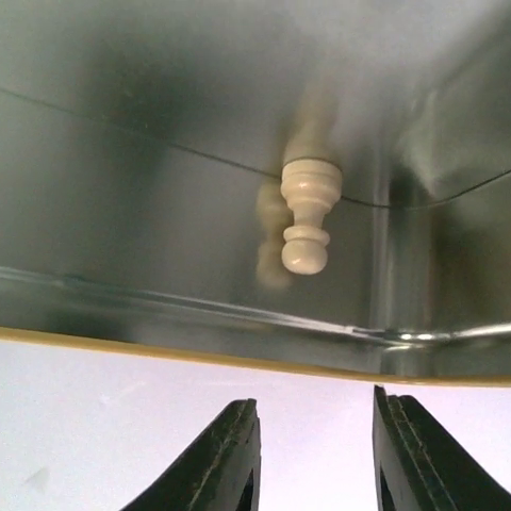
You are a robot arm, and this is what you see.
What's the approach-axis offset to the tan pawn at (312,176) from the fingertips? 4.5 centimetres.
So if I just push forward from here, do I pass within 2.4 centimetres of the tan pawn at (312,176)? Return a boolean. False
